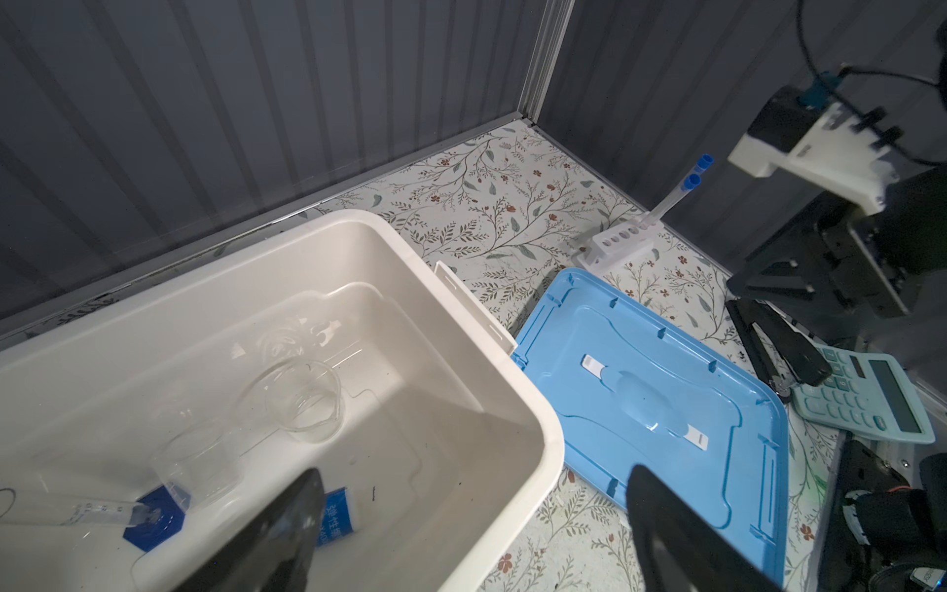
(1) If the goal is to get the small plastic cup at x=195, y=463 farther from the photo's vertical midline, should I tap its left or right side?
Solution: right
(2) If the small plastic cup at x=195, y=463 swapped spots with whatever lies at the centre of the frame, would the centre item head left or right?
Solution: left
